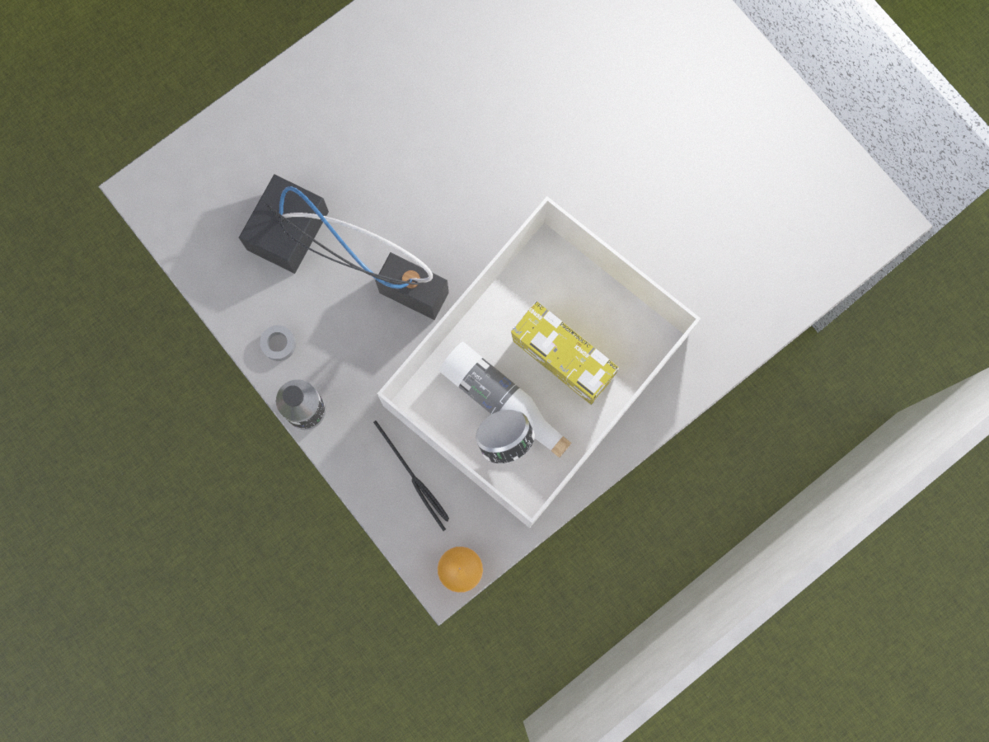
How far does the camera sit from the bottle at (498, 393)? around 2.01 m
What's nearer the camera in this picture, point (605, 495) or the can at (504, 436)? the can at (504, 436)
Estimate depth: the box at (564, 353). around 1.98 m
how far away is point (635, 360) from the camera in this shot around 2.09 m
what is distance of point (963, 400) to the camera around 2.19 m
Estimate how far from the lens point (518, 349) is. around 2.09 m
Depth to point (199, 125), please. around 2.16 m
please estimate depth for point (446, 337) around 2.09 m
